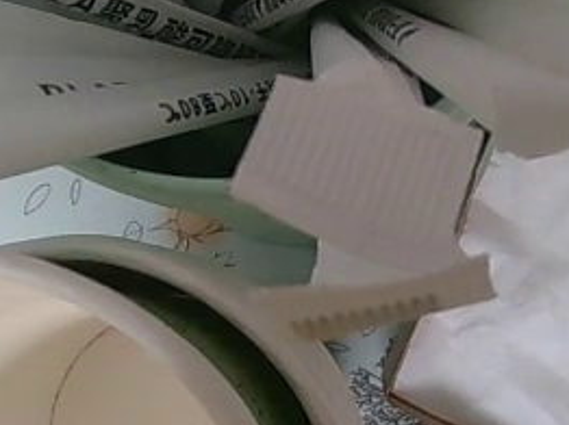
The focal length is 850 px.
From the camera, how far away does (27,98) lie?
111 millimetres

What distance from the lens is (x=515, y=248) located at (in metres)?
0.219

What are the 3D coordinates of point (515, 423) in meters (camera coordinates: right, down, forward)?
(0.059, 0.054, 0.213)

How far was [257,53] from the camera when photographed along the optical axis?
0.508ft

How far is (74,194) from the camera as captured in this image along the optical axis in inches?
11.08

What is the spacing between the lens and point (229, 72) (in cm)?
14.3

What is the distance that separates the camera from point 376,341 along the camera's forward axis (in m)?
0.266

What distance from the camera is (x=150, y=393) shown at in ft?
0.505

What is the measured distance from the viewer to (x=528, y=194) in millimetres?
220

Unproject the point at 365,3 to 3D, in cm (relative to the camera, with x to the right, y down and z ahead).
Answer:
(1.2, -3.2, 13.0)

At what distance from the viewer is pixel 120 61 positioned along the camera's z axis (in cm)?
13.1

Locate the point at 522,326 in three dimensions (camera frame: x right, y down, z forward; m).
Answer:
(0.061, 0.029, 0.216)
